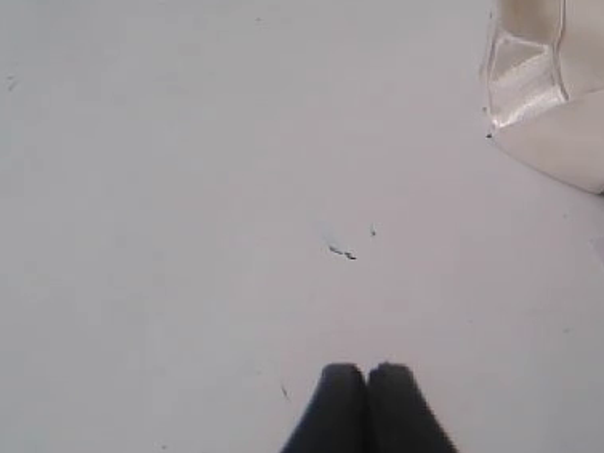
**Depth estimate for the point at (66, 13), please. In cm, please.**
That's 53 cm.

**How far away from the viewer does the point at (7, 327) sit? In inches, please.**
About 13 in.

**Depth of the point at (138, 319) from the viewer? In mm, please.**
311 mm, roughly.

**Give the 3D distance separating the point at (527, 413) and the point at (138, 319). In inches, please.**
Close to 6 in.

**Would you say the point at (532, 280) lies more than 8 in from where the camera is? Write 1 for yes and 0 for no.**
1

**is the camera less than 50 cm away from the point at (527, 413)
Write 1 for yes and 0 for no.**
1

